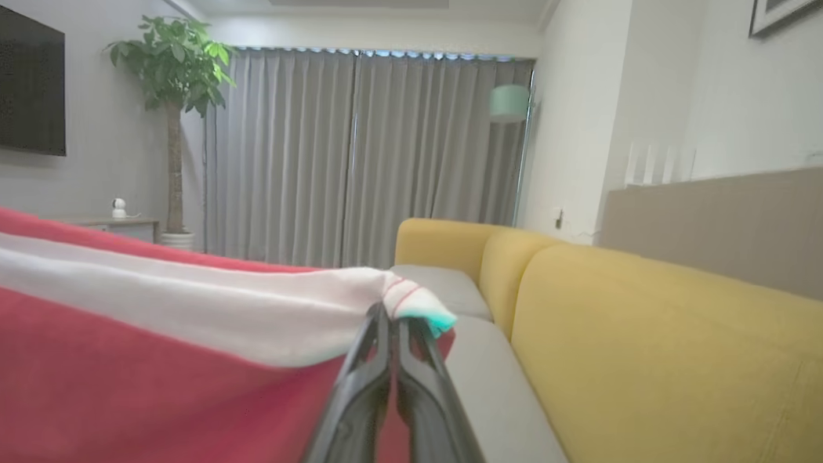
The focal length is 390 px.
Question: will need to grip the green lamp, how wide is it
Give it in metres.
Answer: I'd put it at 0.28 m.

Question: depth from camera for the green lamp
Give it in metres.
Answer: Roughly 2.83 m.

